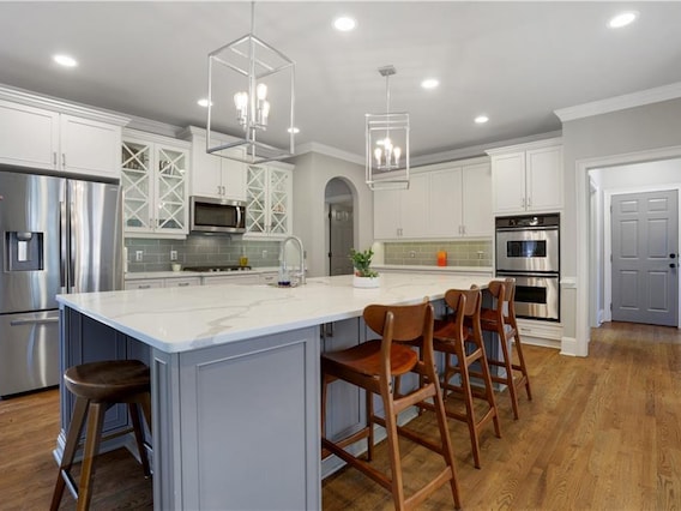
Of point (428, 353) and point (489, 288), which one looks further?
point (489, 288)

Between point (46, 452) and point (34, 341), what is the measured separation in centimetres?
127

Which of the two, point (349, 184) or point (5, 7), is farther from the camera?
point (349, 184)

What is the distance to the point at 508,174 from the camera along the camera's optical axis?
4.66 metres

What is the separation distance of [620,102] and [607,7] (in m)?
1.74

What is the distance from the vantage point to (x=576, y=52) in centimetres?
283

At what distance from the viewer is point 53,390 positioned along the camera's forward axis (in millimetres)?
3200

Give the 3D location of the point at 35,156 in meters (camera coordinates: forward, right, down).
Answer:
(3.17, -2.53, -0.82)

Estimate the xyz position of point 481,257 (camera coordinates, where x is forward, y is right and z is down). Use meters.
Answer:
(5.60, 2.10, 0.03)

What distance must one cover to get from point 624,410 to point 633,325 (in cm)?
379

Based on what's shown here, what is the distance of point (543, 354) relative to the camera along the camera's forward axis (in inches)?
161

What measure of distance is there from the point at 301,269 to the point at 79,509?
164 centimetres

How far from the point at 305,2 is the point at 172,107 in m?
2.22

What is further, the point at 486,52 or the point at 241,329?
the point at 486,52

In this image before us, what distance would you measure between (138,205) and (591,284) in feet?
19.7

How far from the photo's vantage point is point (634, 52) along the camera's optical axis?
283cm

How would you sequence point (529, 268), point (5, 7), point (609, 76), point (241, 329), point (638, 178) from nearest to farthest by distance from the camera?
1. point (241, 329)
2. point (5, 7)
3. point (609, 76)
4. point (529, 268)
5. point (638, 178)

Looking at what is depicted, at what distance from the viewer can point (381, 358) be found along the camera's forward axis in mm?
1469

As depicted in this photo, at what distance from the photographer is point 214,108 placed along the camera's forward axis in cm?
392

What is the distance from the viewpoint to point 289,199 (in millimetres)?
5502

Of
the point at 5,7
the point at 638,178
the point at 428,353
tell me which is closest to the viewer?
the point at 428,353

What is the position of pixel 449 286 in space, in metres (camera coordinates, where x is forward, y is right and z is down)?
(2.64, 0.76, 0.21)

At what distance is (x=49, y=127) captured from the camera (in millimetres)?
3234
